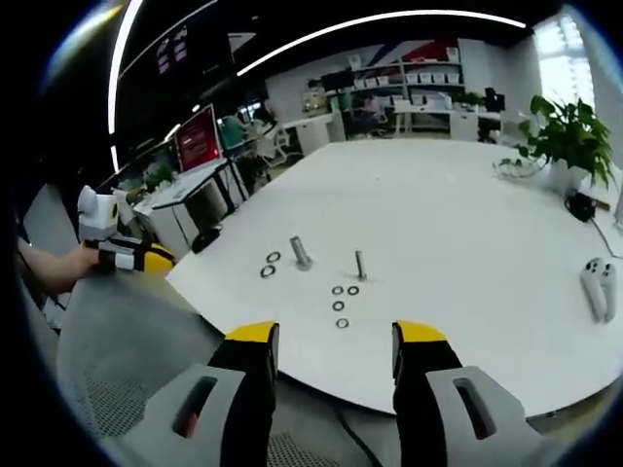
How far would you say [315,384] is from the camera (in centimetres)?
21.0

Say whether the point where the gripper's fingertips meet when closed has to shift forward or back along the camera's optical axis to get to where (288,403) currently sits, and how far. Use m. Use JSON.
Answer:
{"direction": "forward", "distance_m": 0.072}

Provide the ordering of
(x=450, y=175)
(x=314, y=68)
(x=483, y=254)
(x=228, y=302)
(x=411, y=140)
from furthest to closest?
(x=314, y=68), (x=411, y=140), (x=450, y=175), (x=228, y=302), (x=483, y=254)

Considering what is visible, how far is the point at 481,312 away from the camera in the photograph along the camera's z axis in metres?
0.220

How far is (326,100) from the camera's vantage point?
395.8cm

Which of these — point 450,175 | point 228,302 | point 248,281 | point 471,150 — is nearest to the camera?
point 228,302

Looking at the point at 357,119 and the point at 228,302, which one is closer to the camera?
the point at 228,302

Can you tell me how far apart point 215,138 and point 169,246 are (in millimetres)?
1648

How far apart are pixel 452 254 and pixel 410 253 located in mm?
81

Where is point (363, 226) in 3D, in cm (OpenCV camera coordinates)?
(8.0, -1.7, 45.3)

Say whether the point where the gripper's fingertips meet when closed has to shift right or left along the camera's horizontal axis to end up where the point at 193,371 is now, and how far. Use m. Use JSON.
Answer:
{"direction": "left", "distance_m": 0.061}

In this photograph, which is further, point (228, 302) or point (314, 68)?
point (314, 68)

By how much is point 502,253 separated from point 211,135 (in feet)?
3.091

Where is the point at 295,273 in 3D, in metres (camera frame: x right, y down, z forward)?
(-0.061, 0.076, 0.385)

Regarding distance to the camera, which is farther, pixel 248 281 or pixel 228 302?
pixel 248 281

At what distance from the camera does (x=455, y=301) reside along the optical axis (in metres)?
0.253

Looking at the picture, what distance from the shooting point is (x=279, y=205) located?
64.4cm

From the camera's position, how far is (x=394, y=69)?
3.462 metres

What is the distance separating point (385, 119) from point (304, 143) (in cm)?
211.3

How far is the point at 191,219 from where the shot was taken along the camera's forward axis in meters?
1.877

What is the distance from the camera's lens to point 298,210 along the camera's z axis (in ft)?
1.921

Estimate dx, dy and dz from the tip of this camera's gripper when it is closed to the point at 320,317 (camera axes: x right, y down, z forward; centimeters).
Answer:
(-2.1, 7.2, 16.7)

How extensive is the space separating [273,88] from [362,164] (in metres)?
5.630

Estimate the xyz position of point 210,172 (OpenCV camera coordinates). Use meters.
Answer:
(-0.420, -0.221, 0.635)

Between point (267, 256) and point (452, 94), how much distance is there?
10.929 ft

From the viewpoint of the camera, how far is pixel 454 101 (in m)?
2.139

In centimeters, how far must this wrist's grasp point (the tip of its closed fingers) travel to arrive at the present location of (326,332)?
16.9
